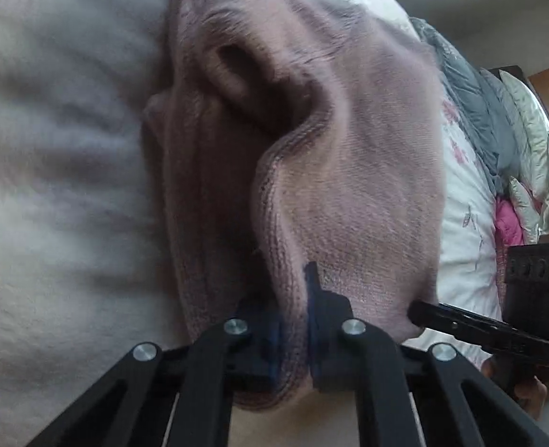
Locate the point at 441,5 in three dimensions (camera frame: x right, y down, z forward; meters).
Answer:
(1.125, -1.466, 1.333)

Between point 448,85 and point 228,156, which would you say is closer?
point 228,156

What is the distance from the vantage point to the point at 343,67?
0.14 m

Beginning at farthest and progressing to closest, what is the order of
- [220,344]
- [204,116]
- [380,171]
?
[380,171] > [204,116] > [220,344]

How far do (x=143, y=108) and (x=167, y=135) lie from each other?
0.083ft

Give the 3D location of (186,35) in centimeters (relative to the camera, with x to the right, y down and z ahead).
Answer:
(-4.4, -8.8, 11.4)

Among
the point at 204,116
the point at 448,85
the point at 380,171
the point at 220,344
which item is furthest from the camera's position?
the point at 448,85

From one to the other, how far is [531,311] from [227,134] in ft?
0.70

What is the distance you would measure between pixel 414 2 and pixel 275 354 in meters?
2.15

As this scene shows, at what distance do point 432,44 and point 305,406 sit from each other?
128.9cm

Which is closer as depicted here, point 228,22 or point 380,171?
point 228,22

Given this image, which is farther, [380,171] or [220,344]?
[380,171]

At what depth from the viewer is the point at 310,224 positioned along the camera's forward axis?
12.2 cm

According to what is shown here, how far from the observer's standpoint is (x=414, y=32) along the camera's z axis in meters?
0.87

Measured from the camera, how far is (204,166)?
113 mm

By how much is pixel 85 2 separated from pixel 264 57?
4.20 inches

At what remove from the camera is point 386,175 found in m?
0.15

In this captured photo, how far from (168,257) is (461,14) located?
2384 mm

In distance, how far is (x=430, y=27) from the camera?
0.89m

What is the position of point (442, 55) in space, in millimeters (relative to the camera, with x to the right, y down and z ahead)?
(686, -680, 911)

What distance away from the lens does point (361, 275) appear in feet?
0.46

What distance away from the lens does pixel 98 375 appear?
0.08 metres

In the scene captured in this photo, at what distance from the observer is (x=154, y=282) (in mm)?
110
